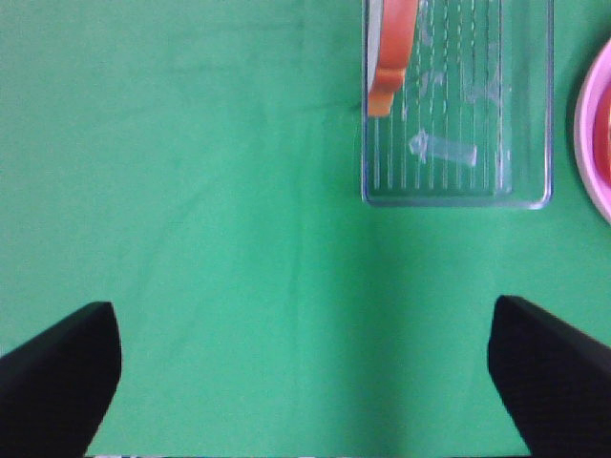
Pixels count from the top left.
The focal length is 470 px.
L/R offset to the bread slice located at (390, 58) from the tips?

right 52 millimeters

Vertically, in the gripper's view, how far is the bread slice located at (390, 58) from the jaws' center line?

up 57 millimeters

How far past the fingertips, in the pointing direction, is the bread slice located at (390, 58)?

about 177 millimeters

